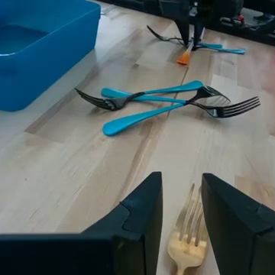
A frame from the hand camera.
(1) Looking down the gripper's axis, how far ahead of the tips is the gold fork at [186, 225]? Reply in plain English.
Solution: Looking down the gripper's axis, the fingertips are behind the gold fork at [186, 225] by 7.0 centimetres.
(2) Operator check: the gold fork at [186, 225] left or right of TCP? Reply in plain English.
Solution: With the gripper as reference, the gold fork at [186, 225] sits to the right.
